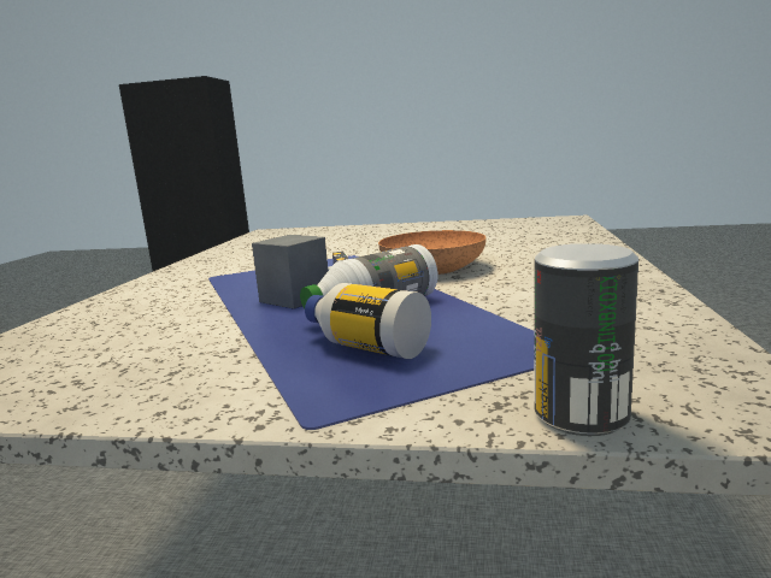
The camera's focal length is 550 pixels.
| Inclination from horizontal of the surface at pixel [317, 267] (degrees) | 90° |
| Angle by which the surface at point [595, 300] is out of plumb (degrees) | 0° |
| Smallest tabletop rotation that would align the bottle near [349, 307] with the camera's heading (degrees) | 52° |
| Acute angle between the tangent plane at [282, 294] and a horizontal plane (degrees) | 90° |
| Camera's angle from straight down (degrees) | 75° |
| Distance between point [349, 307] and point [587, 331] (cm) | 23.9 centimetres |
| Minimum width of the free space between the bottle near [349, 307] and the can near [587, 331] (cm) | 13.6 centimetres |
